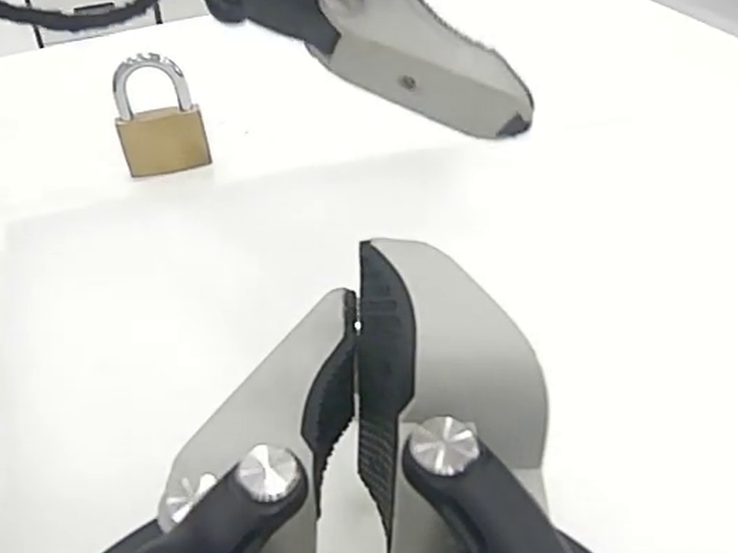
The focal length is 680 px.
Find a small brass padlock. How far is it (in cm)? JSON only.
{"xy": [165, 141], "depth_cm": 35.9}
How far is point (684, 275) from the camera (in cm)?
26.5
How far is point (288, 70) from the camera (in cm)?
46.6
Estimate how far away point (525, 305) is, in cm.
25.9
